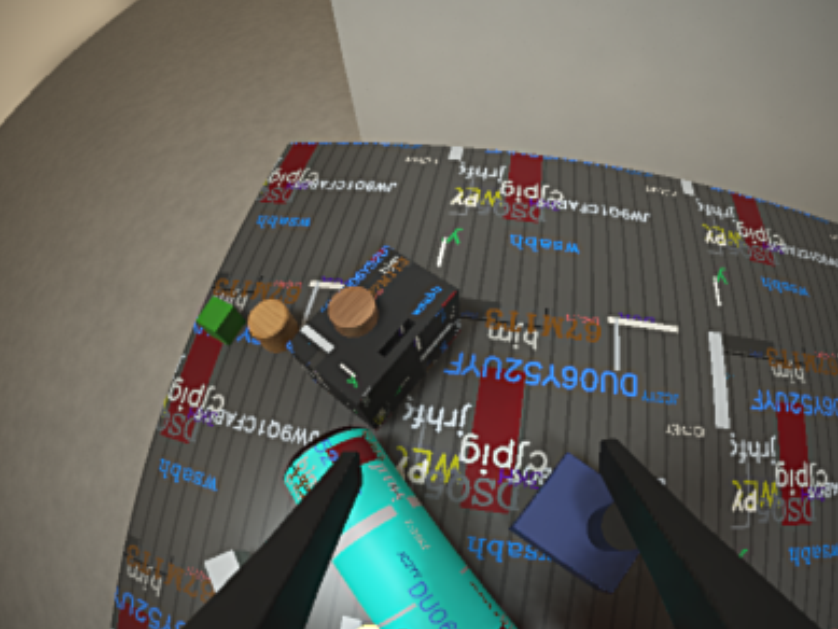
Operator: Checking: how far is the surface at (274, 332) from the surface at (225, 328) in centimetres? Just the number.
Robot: 4.5
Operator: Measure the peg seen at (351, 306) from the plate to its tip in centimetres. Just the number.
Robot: 1.1
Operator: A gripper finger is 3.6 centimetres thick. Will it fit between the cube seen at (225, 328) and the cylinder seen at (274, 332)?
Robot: no
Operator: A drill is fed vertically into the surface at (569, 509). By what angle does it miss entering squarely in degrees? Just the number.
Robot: 0
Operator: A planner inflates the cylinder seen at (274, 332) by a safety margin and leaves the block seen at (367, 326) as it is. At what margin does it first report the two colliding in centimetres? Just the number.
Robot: 2.9
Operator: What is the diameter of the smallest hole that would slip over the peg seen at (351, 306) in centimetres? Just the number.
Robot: 2.5
